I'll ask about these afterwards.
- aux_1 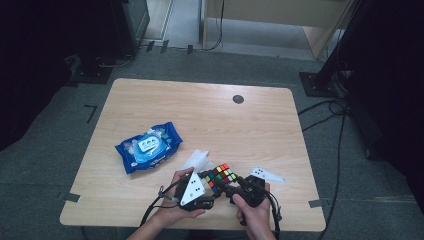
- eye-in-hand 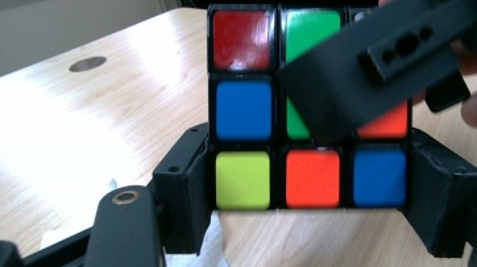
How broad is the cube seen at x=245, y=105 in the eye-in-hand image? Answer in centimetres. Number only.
1.5
